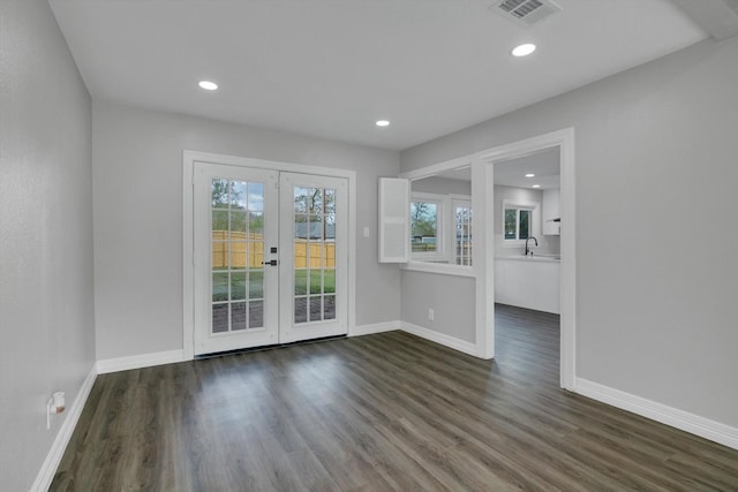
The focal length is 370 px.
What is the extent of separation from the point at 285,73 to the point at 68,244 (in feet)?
6.42

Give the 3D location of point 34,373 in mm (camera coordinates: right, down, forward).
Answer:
(-1583, 605, 1738)

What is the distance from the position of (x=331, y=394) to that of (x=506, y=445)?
1371mm

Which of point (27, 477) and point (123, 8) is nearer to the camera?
point (27, 477)

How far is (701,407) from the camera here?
239 centimetres

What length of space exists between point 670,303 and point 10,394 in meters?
3.67

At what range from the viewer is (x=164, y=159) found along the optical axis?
3.71 metres

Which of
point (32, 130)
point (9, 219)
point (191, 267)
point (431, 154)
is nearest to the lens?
point (9, 219)

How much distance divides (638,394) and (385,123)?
10.9 feet

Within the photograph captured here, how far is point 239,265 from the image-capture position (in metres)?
4.08

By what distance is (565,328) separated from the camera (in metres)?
3.11

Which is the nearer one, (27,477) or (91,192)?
(27,477)

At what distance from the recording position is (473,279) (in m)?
4.10

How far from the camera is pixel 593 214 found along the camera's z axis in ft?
9.71

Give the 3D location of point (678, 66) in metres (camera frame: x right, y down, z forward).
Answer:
(2.11, -1.22, 2.50)

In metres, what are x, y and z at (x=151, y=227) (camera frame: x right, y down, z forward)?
(-2.16, -0.18, 3.65)

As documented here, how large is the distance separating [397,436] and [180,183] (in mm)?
3155

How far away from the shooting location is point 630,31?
228cm

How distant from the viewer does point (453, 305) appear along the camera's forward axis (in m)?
4.37

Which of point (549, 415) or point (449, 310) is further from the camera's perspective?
point (449, 310)

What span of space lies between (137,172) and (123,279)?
41.2 inches

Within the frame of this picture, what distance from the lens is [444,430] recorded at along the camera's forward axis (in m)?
2.46

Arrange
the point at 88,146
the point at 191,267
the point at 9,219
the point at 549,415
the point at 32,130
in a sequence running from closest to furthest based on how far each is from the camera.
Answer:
1. the point at 9,219
2. the point at 32,130
3. the point at 549,415
4. the point at 88,146
5. the point at 191,267
